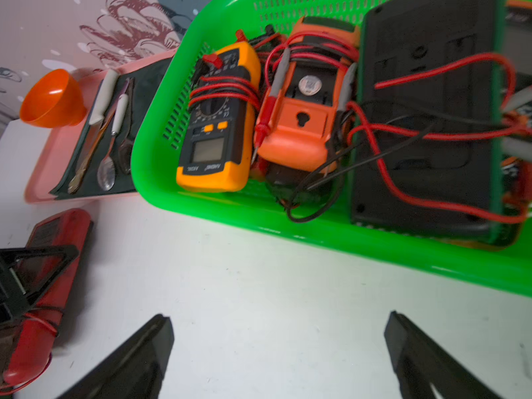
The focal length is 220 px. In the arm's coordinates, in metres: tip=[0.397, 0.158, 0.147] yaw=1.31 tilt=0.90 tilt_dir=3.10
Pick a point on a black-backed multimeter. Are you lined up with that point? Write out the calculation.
Black-backed multimeter: pixel (214, 162)
Where the gripper would land if lowered vertically: (315, 312)
Gap right in the picture ≈ -0.072 m
Gap up in the picture ≈ 0.113 m
Picture right, in the arm's axes = (cos(yaw), sin(yaw)) = (cos(1.31), sin(1.31)) = (0.258, 0.966)
Picture up, in the arm's axes = (-sin(yaw), cos(yaw)) = (-0.966, 0.258)
Move = gap right * picture right + gap up * picture up = -0.072 * (0.258, 0.966) + 0.113 * (-0.966, 0.258) = (-0.128, -0.040) m
New position = tip + move = (0.397, 0.158) + (-0.128, -0.040) = (0.269, 0.118) m
Distance to move = sqrt((-0.128)^2 + (-0.040)^2) = 0.134 m
Lined up (within 0.02 m)? 0.134 >= 0.02, so no
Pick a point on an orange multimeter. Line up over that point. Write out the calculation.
Orange multimeter: pixel (303, 117)
Where the gripper would land if lowered vertically: (315, 312)
Gap right in the picture ≈ 0.009 m (measured parallel to the ground, though from here the point appears left of the landing spot)
Gap up in the picture ≈ 0.146 m
Picture right, in the arm's axes = (cos(yaw), sin(yaw)) = (cos(1.31), sin(1.31)) = (0.258, 0.966)
Picture up, in the arm's axes = (-sin(yaw), cos(yaw)) = (-0.966, 0.258)
Move = gap right * picture right + gap up * picture up = 0.009 * (0.258, 0.966) + 0.146 * (-0.966, 0.258) = (-0.139, 0.046) m
New position = tip + move = (0.397, 0.158) + (-0.139, 0.046) = (0.258, 0.204) m
Distance to move = sqrt((-0.139)^2 + 0.046^2) = 0.146 m
Lined up before the move (within 0.02 m)? 0.146 >= 0.02, so no
